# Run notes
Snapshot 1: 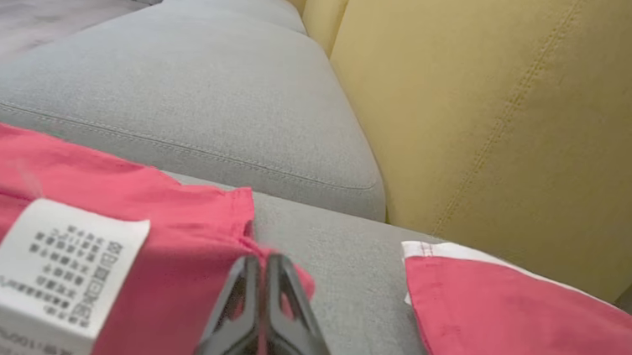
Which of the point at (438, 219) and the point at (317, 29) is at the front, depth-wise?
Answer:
point at (438, 219)
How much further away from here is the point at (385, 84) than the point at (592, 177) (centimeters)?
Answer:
31.1
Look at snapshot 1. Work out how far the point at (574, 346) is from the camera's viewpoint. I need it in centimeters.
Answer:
20.9
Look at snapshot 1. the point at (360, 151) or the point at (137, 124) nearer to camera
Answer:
point at (137, 124)
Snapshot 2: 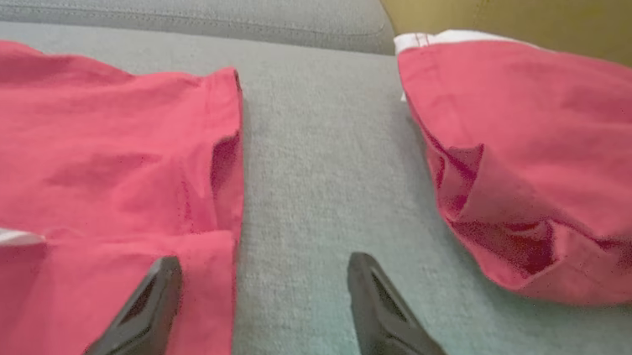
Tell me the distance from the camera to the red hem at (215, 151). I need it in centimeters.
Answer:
16.1
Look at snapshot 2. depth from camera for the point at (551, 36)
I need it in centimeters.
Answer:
44.9
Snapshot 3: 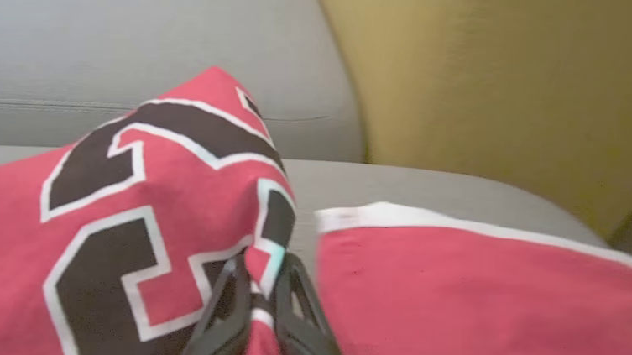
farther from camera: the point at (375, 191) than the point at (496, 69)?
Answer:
No.
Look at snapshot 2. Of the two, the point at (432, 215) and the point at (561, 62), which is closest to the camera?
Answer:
point at (432, 215)
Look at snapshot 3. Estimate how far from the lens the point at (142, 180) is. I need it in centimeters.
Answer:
9.3
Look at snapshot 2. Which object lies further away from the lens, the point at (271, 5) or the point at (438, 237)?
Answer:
point at (271, 5)
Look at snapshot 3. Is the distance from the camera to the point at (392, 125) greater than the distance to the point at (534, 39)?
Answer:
Yes.
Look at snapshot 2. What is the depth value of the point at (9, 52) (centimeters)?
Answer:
17.8
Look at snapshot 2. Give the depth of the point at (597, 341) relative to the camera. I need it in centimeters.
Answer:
14.0
